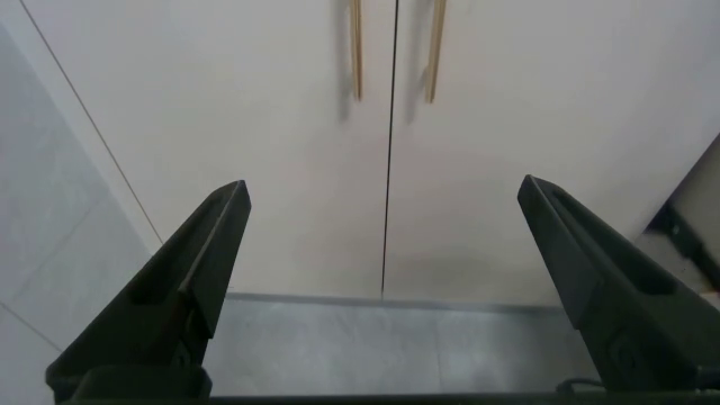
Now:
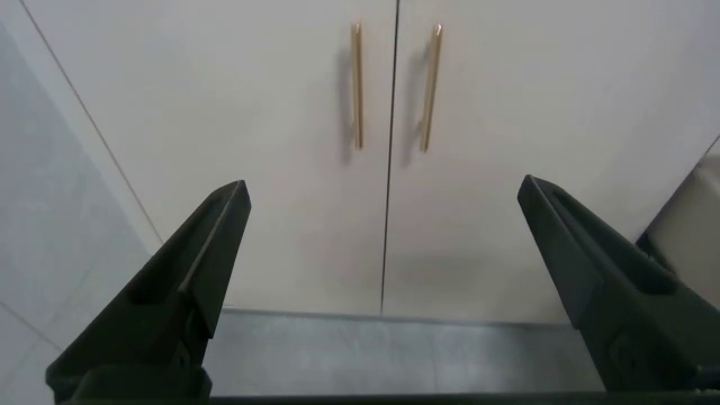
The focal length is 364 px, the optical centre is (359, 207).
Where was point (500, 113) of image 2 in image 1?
[512, 62]
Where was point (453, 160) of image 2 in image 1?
[461, 119]
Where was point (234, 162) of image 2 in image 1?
[223, 124]
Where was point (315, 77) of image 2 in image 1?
[309, 20]
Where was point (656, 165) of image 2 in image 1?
[681, 124]
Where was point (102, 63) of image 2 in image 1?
[75, 6]
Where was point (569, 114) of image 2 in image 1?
[588, 63]
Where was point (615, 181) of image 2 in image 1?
[636, 143]
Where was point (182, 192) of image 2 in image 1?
[168, 160]
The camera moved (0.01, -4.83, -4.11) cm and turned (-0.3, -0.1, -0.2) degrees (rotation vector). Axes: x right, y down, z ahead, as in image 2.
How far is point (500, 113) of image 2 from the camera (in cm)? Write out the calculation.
Match in image 1: (512, 62)
Lens distortion: small
Corrected for the turn = (512, 62) rotated by (0.3, 0.1, 0.2) degrees = (514, 60)
Parallax in y = 60 - 113 = -53 px
Pixels from centre = 60 - 207 = -147 px
Depth = (focal length · move down - pixels from centre · move ahead) / parallax = (364 · (-4.83) - (-147) · (-4.11)) / (-53) = (-1758.12 - 604.17) / (-53) = -2362.29 / (-53) = 44.6 cm
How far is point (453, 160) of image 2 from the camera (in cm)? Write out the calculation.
Match in image 1: (461, 119)
Lens distortion: small
Corrected for the turn = (461, 119) rotated by (0.3, 0.1, 0.2) degrees = (462, 117)
Parallax in y = 117 - 160 = -43 px
Pixels from centre = 117 - 207 = -90 px
Depth = (focal length · move down - pixels from centre · move ahead) / parallax = (364 · (-4.83) - (-90) · (-4.11)) / (-43) = (-1758.12 - 369.9) / (-43) = -2128.02 / (-43) = 49.5 cm
